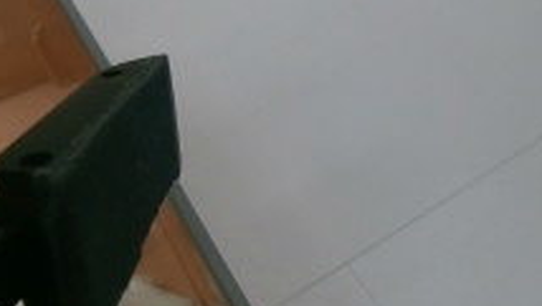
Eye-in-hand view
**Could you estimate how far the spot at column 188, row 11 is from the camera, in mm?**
360 mm.

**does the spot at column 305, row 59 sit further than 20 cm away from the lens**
Yes.

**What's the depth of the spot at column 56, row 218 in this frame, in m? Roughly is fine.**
0.07 m.

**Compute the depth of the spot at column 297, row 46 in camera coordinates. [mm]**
338 mm.

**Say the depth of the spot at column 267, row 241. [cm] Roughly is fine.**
27 cm.

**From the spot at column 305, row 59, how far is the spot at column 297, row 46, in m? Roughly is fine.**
0.01 m.

